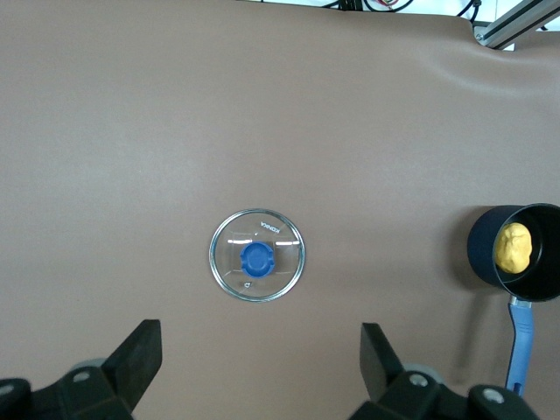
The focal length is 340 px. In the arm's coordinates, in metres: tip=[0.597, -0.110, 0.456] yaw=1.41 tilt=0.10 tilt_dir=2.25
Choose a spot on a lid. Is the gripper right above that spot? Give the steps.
Lid: at (257, 249)
Going straight down, the gripper lands at: (260, 248)
Error right in the image ≈ -0.005 m
Error up in the image ≈ -0.002 m
Image right, in the arm's axes = (cos(yaw), sin(yaw)) = (cos(1.41), sin(1.41)) = (0.160, 0.987)
Image up, in the arm's axes = (-sin(yaw), cos(yaw)) = (-0.987, 0.160)
Move = error right × image right + error up × image up = -0.005 × (0.160, 0.987) + (-0.002) × (-0.987, 0.160) = (0.001, -0.005) m
New position = tip + move = (0.597, -0.110) + (0.001, -0.005) = (0.598, -0.115) m
Length of the move = √(0.001² + (-0.005)²) = 0.005 m
Lined up (within 0.02 m)? 0.005 < 0.02, so yes
